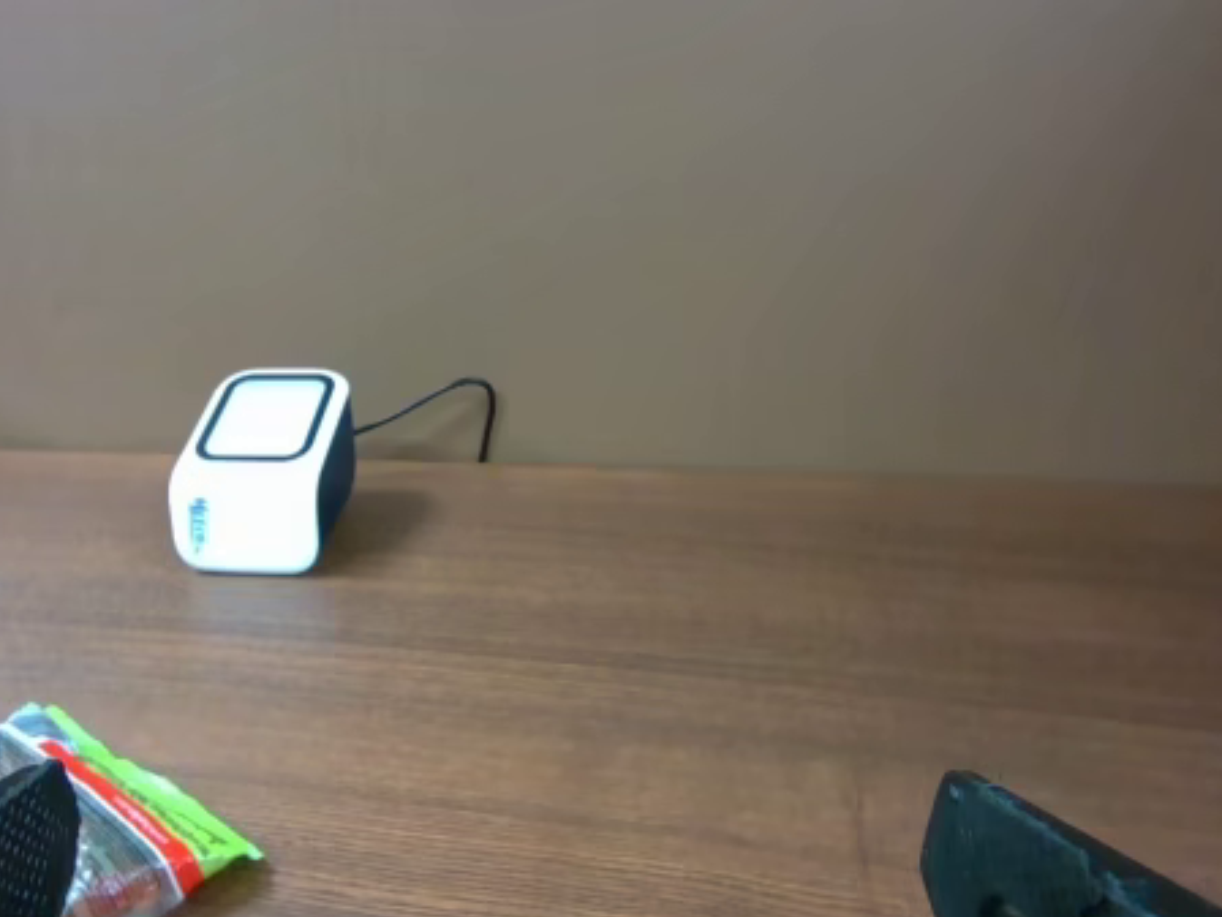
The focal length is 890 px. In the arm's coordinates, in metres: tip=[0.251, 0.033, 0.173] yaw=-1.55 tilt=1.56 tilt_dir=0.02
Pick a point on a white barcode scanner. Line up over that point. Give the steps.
White barcode scanner: pixel (265, 472)
Going straight down, the gripper lands: below the picture
Offset right in the picture ≈ -0.138 m
Offset up in the picture ≈ 0.382 m
Picture right, in the arm's axes = (cos(yaw), sin(yaw)) = (cos(-1.55), sin(-1.55)) = (0.021, -1.000)
Picture up, in the arm's axes = (-sin(yaw), cos(yaw)) = (1.000, 0.021)
Move = offset right · picture right + offset up · picture up = -0.138 · (0.021, -1.000) + 0.382 · (1.000, 0.021) = (0.379, 0.146) m
Goal = tip + move = (0.251, 0.033) + (0.379, 0.146) = (0.630, 0.179) m
Distance to move = √(0.379² + 0.146²) = 0.406 m
Lined up to begin with (within 0.02 m)? 0.406 ≥ 0.02, so no
